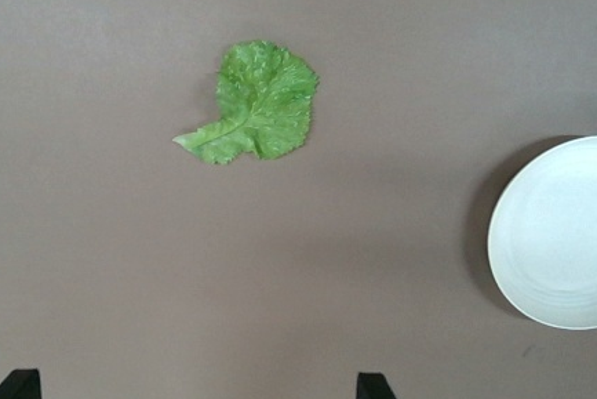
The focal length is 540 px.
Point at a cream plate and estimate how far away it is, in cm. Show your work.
Pixel: (578, 235)
Endpoints: (578, 140), (578, 329)
Size in pixels = 329 − 140 = 189 px
Actual size ≈ 21.9 cm
Depth = focal length × actual size ÷ size in pixels = 540 × 21.9 ÷ 189 = 62.6 cm
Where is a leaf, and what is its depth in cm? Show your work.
Pixel: (265, 90)
Endpoints: (225, 163), (291, 53)
Size in pixels = √((291 − 225)² + (163 − 53)²) = 128 px
Actual size ≈ 14.3 cm
Depth = focal length × actual size ÷ size in pixels = 540 × 14.3 ÷ 128 = 60.3 cm
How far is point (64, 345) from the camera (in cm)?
68.0
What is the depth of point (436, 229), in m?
0.63
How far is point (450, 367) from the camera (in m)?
0.66
